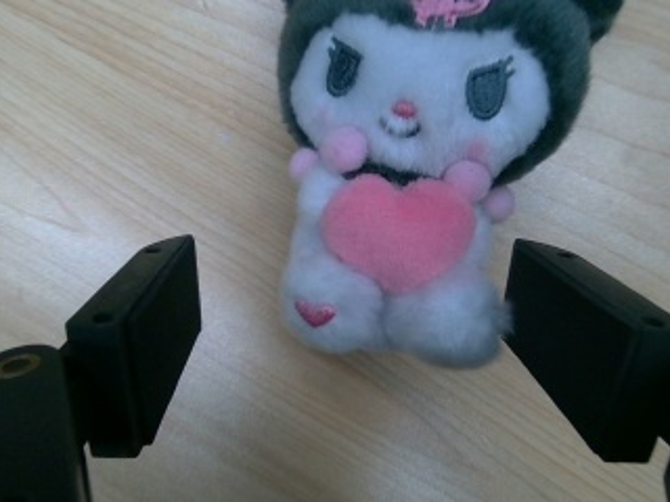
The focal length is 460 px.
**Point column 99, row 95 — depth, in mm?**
139 millimetres

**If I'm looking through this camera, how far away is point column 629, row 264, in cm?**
14.6 centimetres

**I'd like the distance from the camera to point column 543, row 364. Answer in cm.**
8.8 centimetres

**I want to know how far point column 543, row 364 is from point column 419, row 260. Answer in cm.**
3.0 centimetres

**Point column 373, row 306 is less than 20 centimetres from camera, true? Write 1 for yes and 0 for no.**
1

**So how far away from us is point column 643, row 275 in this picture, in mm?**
147 millimetres

